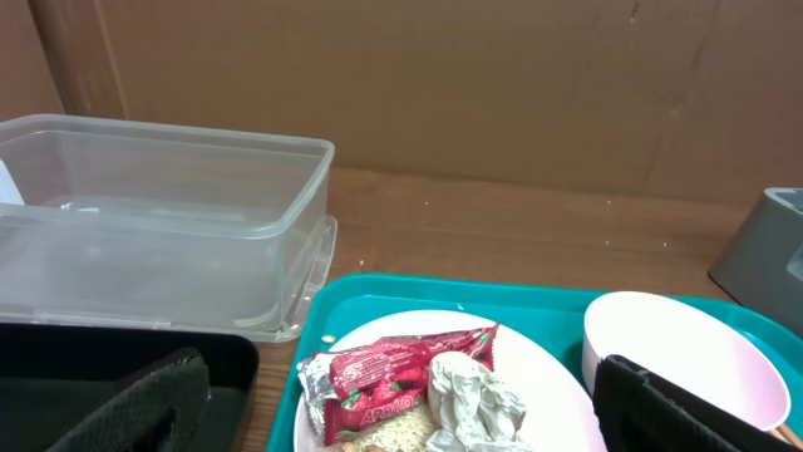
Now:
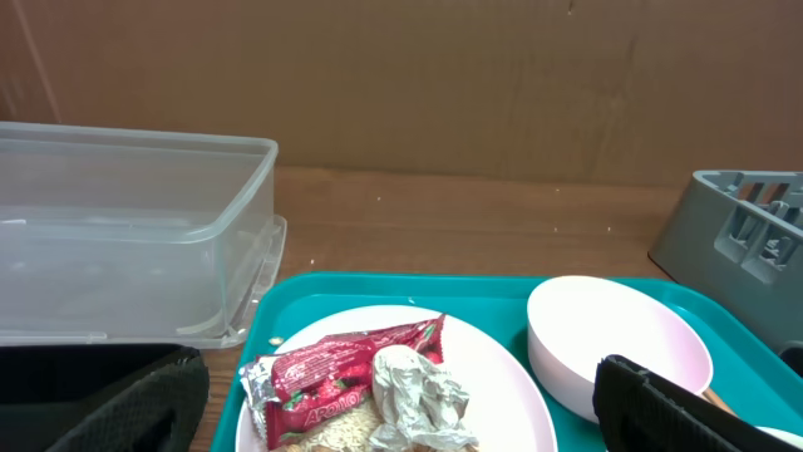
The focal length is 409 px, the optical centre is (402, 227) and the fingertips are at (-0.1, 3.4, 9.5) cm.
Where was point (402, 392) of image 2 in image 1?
[462, 399]
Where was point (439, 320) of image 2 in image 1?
[493, 329]
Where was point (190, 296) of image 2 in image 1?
[249, 290]
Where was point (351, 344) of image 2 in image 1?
[407, 347]
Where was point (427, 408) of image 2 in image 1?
[483, 417]
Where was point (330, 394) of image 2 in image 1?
[385, 396]
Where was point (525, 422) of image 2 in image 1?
[581, 440]
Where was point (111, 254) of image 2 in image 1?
[181, 245]
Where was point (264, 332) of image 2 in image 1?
[317, 329]
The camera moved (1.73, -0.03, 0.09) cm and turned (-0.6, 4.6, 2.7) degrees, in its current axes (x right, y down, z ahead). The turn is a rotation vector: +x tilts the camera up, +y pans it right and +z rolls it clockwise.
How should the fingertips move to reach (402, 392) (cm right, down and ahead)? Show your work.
Match in image 1: (462, 399)
Lens distortion: small
Without the rotation = (462, 399) rotated by (0.6, -4.6, -2.7) degrees = (436, 390)
Disparity in x = 436 - 402 = 34 px
Pixels from centre = 436 - 402 = 34 px
Depth = (focal length * move right - pixels from centre * move ahead) / disparity = (409 * 1.73 - 34 * 0.09) / 34 = (707.57 - 3.06) / 34 = 704.51 / 34 = 20.7 cm
Right of the camera = (x - centre x) * depth / focal length = (402 - 402) * 20.7 / 409 = 0.0 cm
Down from the camera = (y - centre y) * depth / focal length = (392 - 227) * 20.7 / 409 = 8.4 cm
From the fingertips = (right, down, depth) - fingertips = (0.0, 8.4, 20.7) - (-0.1, 3.4, 9.5) = (0.1, 5.0, 11.2) cm
Between the fingers? no
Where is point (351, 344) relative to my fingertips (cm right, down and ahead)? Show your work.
Match in image 1: (407, 347)
Lens distortion: small
Without the rotation = (407, 347) rotated by (0.6, -4.6, -2.7) degrees = (380, 343)
Disparity in x = 380 - 351 = 29 px
Pixels from centre = 380 - 402 = -22 px
Depth = (focal length * move right - pixels from centre * move ahead) / disparity = (409 * 1.73 - (-22) * 0.09) / 29 = (707.57 - (-1.98)) / 29 = 709.55 / 29 = 24.5 cm
Right of the camera = (x - centre x) * depth / focal length = (351 - 402) * 24.5 / 409 = -3.1 cm
Down from the camera = (y - centre y) * depth / focal length = (344 - 227) * 24.5 / 409 = 7.0 cm
From the fingertips = (right, down, depth) - fingertips = (-3.1, 7.0, 24.5) - (-0.1, 3.4, 9.5) = (-3.0, 3.6, 15.0) cm
Between the fingers? no
